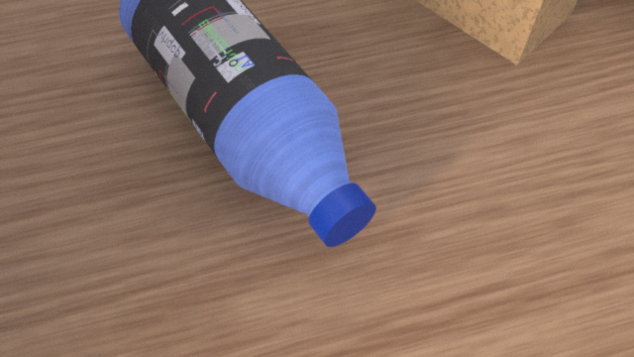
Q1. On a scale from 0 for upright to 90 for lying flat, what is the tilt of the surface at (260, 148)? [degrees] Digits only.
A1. 42

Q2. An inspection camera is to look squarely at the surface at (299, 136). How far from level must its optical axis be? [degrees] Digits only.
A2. 62

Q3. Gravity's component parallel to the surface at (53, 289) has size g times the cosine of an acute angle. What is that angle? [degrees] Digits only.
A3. 90

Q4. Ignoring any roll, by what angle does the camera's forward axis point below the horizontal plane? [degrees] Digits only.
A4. 58

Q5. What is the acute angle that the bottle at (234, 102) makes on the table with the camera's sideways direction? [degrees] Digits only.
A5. 55

